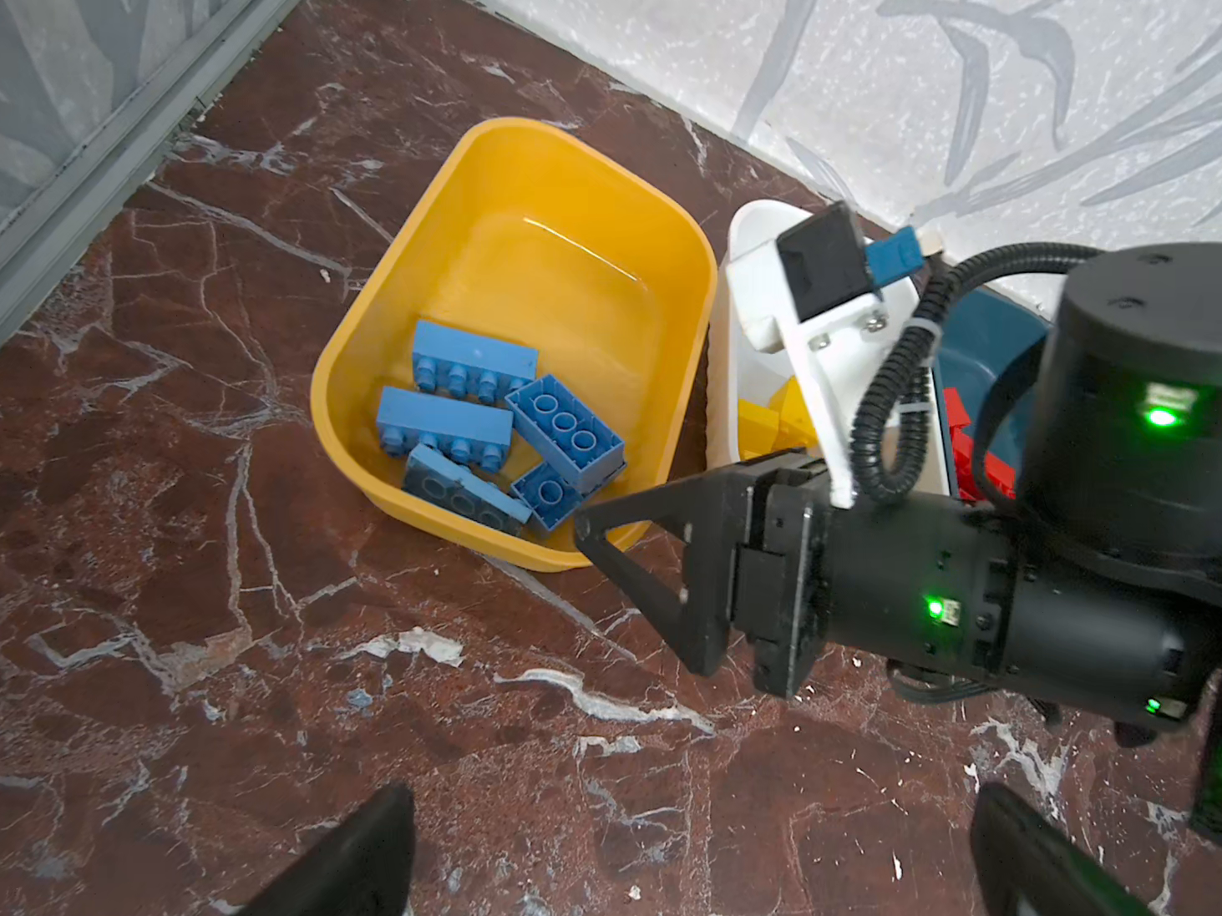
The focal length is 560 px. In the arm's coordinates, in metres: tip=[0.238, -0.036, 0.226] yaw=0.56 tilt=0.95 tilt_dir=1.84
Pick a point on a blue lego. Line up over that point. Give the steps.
Blue lego: pixel (463, 363)
Going straight down, the gripper lands at: (521, 790)
Offset right in the image ≈ -0.059 m
Offset up in the image ≈ 0.200 m
Image right, in the arm's axes = (cos(yaw), sin(yaw)) = (cos(0.56), sin(0.56)) = (0.847, 0.531)
Image up, in the arm's axes = (-sin(yaw), cos(yaw)) = (-0.531, 0.847)
Move = offset right × image right + offset up × image up = -0.059 × (0.847, 0.531) + 0.200 × (-0.531, 0.847) = (-0.156, 0.138) m
Target = tip + move = (0.238, -0.036) + (-0.156, 0.138) = (0.082, 0.102) m
Distance to move = √((-0.156)² + 0.138²) = 0.208 m
Lined up before the move (within 0.02 m)? 0.208 ≥ 0.02, so no
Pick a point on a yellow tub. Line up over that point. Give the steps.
Yellow tub: pixel (541, 252)
Going straight down, the gripper lands at: (521, 790)
Offset right in the image ≈ -0.025 m, ignoring height (the point only appears right of the landing spot because of the viewpoint)
Offset up in the image ≈ 0.316 m
Image right, in the arm's axes = (cos(yaw), sin(yaw)) = (cos(0.56), sin(0.56)) = (0.847, 0.531)
Image up, in the arm's axes = (-sin(yaw), cos(yaw)) = (-0.531, 0.847)
Move = offset right × image right + offset up × image up = -0.025 × (0.847, 0.531) + 0.316 × (-0.531, 0.847) = (-0.189, 0.254) m
Target = tip + move = (0.238, -0.036) + (-0.189, 0.254) = (0.049, 0.218) m
Distance to move = √((-0.189)² + 0.254²) = 0.317 m
Lined up before the move (within 0.02 m)? 0.317 ≥ 0.02, so no
